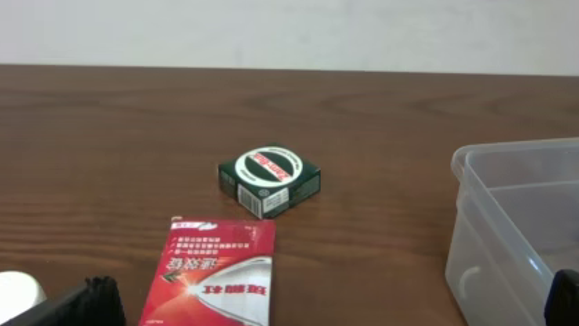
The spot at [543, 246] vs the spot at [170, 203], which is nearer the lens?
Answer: Closer: the spot at [543, 246]
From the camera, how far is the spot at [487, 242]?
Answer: 0.24 m or so.
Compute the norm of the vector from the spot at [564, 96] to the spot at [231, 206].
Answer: ~0.46 m
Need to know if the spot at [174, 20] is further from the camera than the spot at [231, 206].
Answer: Yes.
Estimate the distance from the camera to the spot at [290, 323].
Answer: Roughly 0.29 m from the viewpoint.
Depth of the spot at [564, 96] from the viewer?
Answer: It's about 0.56 m away.
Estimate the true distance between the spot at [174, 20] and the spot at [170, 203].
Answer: About 0.30 m.
